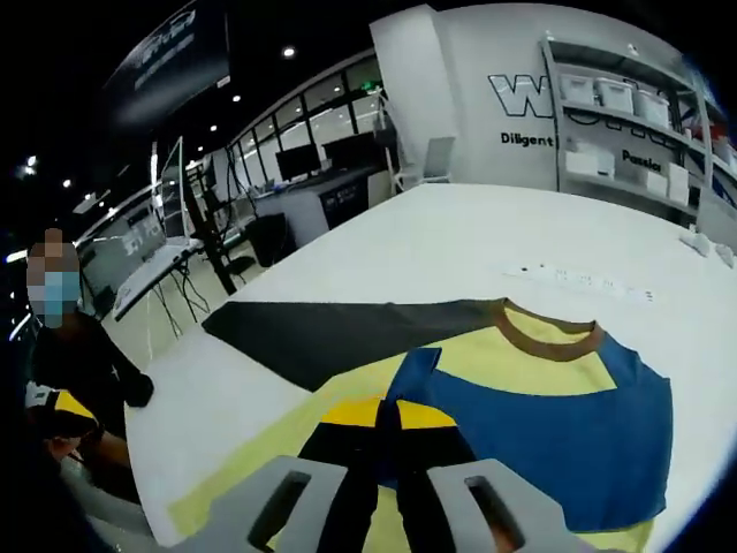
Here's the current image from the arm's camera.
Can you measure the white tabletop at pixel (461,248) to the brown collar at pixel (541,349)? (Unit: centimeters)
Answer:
24.9 cm
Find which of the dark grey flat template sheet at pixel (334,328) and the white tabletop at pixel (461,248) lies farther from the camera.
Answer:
the white tabletop
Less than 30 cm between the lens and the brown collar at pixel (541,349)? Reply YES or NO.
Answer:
YES
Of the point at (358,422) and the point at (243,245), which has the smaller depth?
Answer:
the point at (358,422)
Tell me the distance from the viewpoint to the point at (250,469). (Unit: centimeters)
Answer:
14.5 cm
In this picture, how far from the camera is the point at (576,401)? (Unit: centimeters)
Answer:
13.8 cm
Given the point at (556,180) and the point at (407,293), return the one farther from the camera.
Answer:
the point at (556,180)
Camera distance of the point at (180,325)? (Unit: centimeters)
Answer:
193.6 cm
